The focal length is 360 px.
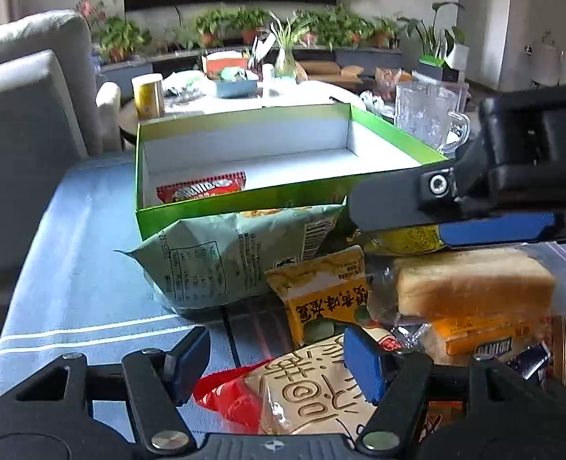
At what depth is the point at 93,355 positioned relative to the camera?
0.20 metres

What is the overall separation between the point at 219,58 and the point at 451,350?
4.206 feet

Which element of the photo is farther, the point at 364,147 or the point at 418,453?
the point at 364,147

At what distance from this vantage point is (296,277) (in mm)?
218

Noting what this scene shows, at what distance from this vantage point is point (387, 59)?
103.82 inches

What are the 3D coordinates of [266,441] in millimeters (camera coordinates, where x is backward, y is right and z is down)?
(-58, -3, 39)

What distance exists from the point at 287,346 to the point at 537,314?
0.16 m

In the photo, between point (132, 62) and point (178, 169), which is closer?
point (178, 169)

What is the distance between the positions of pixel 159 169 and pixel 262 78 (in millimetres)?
984

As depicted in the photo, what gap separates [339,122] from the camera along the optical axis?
46.0 cm

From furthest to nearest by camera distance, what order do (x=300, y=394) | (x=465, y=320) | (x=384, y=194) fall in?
(x=465, y=320)
(x=300, y=394)
(x=384, y=194)

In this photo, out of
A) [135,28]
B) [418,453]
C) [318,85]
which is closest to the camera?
[418,453]

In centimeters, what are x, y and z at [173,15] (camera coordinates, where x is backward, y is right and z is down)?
(-206.6, -73.2, -147.4)

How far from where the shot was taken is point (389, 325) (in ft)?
0.70

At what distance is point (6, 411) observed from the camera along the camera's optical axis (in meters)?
0.05

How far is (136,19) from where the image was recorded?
6.494 feet

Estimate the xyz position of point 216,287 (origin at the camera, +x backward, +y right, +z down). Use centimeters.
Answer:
(-20.8, -3.9, 3.3)

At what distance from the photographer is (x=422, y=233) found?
240 millimetres

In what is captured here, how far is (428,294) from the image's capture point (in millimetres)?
197

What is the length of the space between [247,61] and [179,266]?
124.2 cm

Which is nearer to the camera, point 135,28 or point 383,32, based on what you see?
point 135,28

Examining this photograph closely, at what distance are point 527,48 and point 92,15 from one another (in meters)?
4.64

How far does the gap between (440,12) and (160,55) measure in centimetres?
249.7
